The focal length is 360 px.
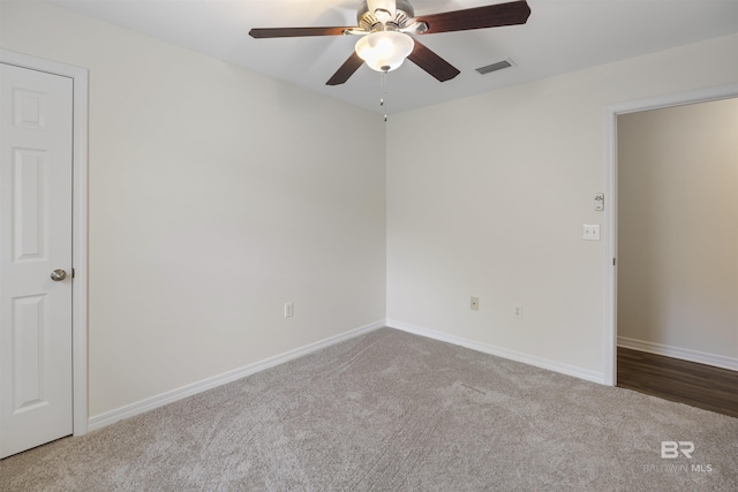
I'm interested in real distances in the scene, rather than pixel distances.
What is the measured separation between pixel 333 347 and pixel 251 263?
1158 mm

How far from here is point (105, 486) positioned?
1641 mm

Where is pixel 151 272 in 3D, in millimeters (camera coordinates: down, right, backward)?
(170, -1394, -2303)

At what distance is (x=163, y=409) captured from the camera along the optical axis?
230cm

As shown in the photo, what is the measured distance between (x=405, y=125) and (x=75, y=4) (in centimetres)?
271

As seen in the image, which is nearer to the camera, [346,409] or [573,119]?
[346,409]

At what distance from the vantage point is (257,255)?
2.85 metres

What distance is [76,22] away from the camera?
1979 millimetres

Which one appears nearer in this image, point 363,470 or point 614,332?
point 363,470

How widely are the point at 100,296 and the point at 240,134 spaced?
1.42 meters

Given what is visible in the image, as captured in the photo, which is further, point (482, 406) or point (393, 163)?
point (393, 163)

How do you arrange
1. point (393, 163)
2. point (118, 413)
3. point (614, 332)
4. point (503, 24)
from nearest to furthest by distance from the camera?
point (503, 24)
point (118, 413)
point (614, 332)
point (393, 163)

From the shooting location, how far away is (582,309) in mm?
2775

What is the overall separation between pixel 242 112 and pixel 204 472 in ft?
7.63

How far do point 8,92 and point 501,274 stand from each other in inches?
136

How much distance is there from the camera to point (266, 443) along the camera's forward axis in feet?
6.42

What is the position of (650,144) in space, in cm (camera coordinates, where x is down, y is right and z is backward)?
(-95, 263, -334)

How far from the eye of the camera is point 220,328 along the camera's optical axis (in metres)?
2.65

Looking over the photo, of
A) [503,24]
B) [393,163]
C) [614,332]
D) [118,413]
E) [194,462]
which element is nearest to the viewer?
[503,24]

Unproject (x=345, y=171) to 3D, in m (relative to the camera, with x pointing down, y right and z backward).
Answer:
(-0.74, -0.23, -3.54)

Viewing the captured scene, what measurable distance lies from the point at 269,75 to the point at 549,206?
2.48 metres

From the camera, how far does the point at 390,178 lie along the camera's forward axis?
13.0 ft

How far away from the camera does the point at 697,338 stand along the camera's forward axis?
124 inches
